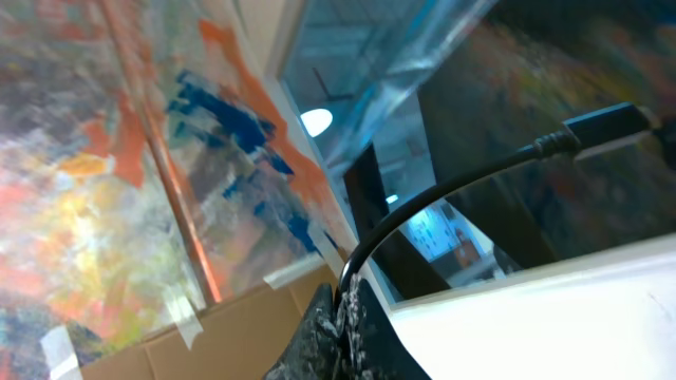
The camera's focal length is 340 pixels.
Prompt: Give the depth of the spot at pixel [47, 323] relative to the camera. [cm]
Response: Approximately 78.2 centimeters.

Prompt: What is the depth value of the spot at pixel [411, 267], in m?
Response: Approximately 1.019 meters.

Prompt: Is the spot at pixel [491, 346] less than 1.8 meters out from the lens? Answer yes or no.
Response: Yes.

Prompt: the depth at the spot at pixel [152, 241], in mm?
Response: Approximately 937 millimeters.

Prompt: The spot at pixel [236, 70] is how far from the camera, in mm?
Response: Approximately 1296 millimeters.

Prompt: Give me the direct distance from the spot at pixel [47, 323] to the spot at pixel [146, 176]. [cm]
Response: Approximately 42.7 centimeters.

